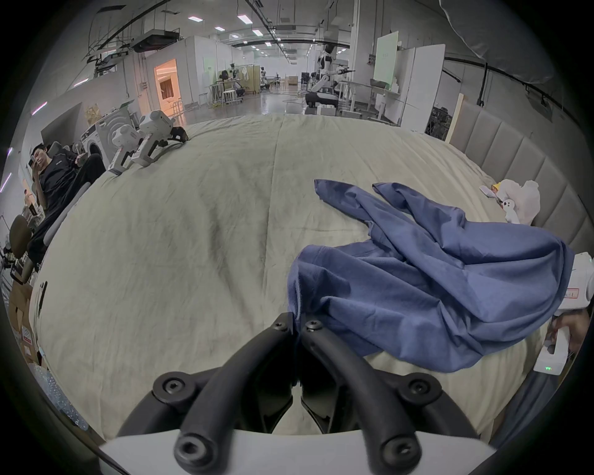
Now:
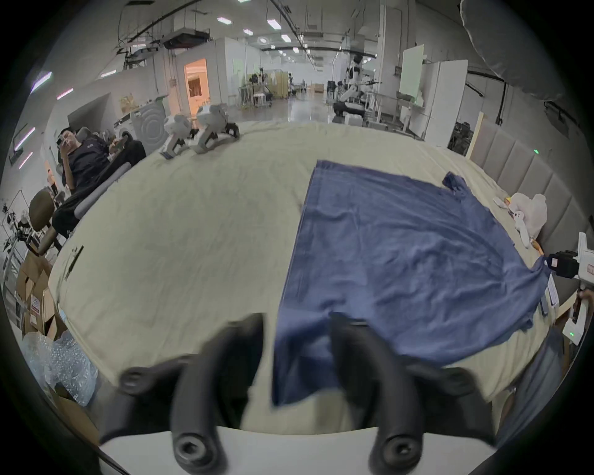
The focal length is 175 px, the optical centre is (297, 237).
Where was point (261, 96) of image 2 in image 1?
[231, 93]
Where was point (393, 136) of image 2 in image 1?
[362, 123]
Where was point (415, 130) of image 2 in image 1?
[390, 116]
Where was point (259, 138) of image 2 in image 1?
[205, 141]
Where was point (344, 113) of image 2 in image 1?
[316, 104]
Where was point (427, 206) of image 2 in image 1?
[399, 209]
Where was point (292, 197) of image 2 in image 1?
[213, 218]
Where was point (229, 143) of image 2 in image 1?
[173, 150]
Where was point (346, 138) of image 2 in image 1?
[303, 129]
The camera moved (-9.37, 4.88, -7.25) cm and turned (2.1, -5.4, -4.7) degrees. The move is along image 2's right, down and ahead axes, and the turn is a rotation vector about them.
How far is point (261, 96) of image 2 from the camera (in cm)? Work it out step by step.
In image 1: (231, 93)
Lens distortion: too large to triangulate
Estimated depth: about 387.2 cm
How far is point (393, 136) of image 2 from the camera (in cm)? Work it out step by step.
In image 1: (362, 123)
Lens distortion: too large to triangulate
Estimated depth: about 73.1 cm
